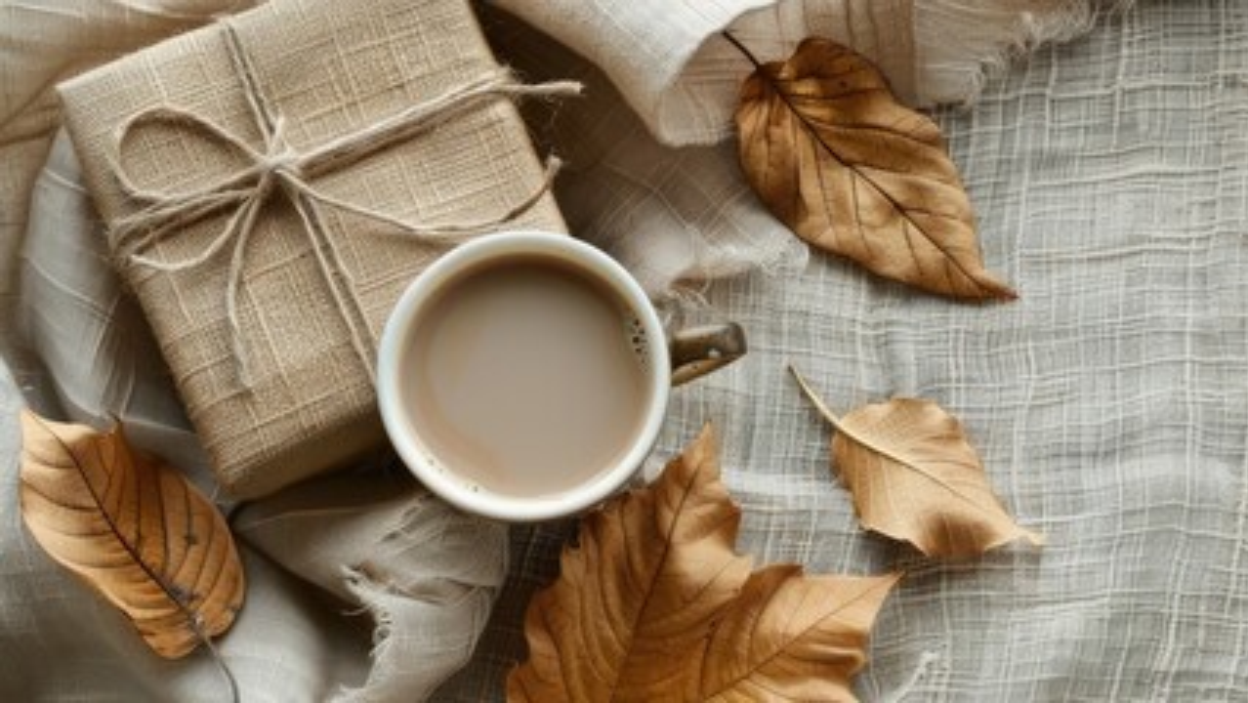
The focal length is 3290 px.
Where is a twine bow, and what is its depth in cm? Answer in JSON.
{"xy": [297, 186], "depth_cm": 96.3}
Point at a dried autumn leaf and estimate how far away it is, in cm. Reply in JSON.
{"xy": [859, 171], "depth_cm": 103.0}
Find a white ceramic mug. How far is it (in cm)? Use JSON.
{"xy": [625, 291], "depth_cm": 97.4}
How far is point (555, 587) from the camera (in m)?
0.997
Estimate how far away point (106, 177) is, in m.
0.966
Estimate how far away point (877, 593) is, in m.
1.006
